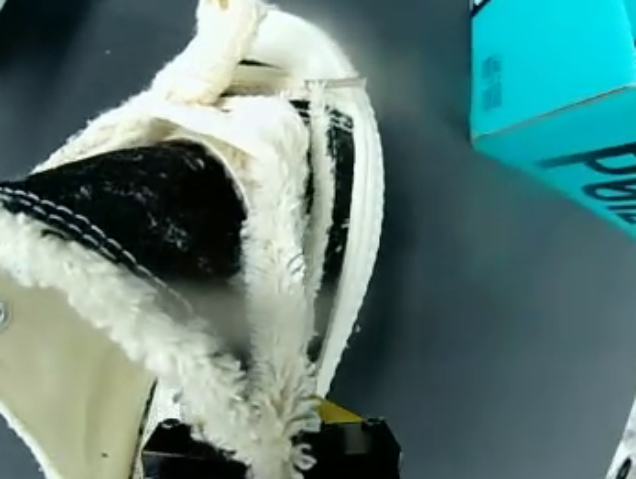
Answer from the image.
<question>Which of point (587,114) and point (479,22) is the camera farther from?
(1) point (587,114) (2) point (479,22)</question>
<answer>2</answer>
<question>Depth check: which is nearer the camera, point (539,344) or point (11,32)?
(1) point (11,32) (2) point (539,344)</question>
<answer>1</answer>
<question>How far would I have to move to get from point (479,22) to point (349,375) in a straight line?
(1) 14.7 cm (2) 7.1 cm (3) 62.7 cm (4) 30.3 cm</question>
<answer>4</answer>
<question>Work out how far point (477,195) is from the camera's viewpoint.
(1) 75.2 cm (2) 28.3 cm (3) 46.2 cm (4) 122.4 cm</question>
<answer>2</answer>
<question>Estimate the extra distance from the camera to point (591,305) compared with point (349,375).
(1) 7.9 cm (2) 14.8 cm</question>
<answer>1</answer>
